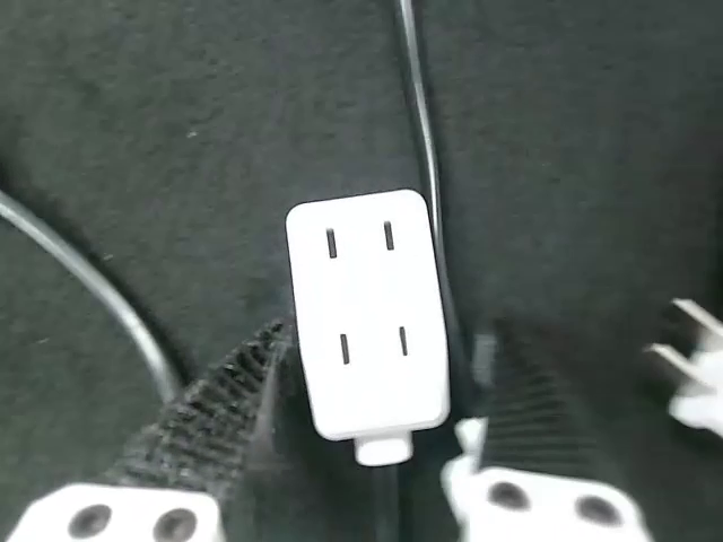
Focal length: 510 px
Operator: In this image, is the white plug at pixel 369,316 narrower than 5.3 cm? Return a boolean.
Robot: true
Operator: Figure out the length of the white plug at pixel 369,316. Measure in centimeters. Round it. Reply in plain English.
Robot: That's around 6 cm.
Operator: Who is nearer to the camera, the black cloth at pixel 166,127 or the white plug at pixel 369,316? Reply in plain English.
Robot: It looks like the white plug is nearer.
